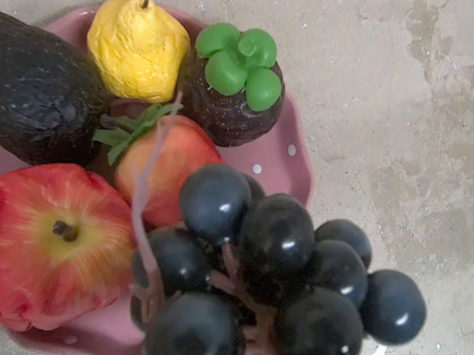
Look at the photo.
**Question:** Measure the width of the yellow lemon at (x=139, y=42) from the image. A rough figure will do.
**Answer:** 5 centimeters

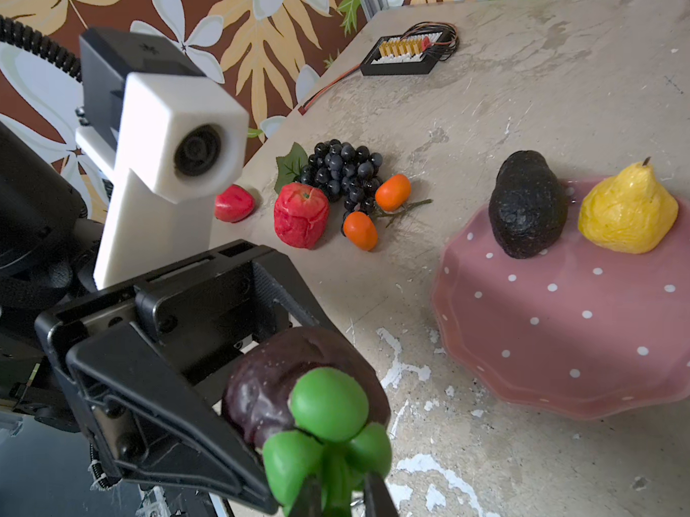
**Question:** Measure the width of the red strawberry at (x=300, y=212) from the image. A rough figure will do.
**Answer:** 6 centimeters

